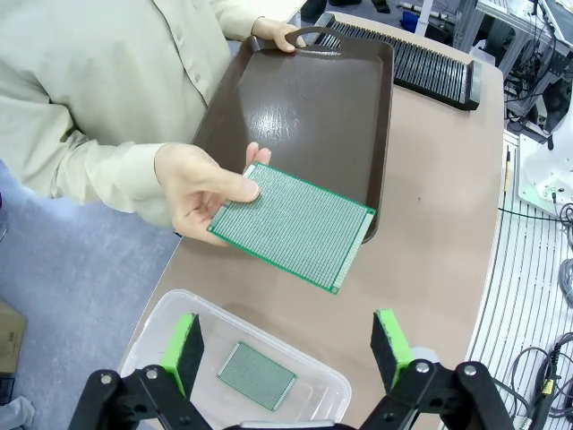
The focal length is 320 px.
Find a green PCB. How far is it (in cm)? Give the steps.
Pixel: (291, 225)
Edge pixels: (251, 203), (355, 253)
Span in the image = sqrt((355 - 251)^2 + (253 - 203)^2) = 115 px
Actual span: about 10.7 cm
Distance = focal length * actual span / span in the image = 320 * 10.7 / 115 = 29.8 cm
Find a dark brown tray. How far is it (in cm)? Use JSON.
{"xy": [304, 99], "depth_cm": 52.7}
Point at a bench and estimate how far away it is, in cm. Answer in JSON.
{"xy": [430, 198], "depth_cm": 62.1}
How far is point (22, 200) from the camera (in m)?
1.715
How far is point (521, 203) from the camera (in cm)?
75.1
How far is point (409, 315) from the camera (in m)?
0.538
